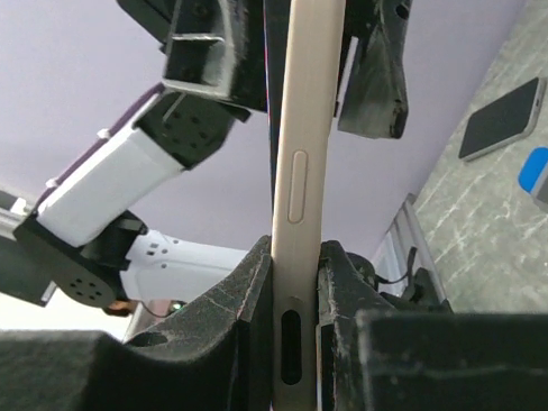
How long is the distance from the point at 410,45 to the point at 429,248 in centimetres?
29.4

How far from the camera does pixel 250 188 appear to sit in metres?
0.797

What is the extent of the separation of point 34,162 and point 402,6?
2.584ft

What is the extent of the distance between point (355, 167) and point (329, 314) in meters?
0.701

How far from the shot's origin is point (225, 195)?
0.810 metres

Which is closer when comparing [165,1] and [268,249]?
[268,249]

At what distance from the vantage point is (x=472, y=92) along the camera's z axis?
0.696 meters

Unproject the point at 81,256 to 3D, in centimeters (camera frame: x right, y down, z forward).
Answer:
(-19.0, 5.0, 50.7)

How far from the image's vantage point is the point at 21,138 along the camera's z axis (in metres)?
0.849

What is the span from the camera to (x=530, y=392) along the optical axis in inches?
1.20

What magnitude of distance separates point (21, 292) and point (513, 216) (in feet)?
2.941

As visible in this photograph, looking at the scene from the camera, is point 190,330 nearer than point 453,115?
Yes

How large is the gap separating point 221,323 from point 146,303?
528 mm

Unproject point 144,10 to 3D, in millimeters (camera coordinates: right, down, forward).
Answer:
(-86, -130, 329)

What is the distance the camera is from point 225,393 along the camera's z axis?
0.065 metres

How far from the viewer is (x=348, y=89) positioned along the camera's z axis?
239mm

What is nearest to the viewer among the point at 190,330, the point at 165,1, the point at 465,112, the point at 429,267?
the point at 190,330

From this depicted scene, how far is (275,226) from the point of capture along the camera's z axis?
0.122m

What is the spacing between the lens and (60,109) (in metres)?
0.815

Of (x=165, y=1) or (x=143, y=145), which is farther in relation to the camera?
(x=143, y=145)

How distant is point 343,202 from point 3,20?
23.27 inches

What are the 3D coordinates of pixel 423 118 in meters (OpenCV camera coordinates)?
(0.230, -0.133, 0.722)

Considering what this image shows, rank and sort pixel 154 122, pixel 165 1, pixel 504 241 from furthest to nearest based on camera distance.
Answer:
pixel 504 241 → pixel 154 122 → pixel 165 1
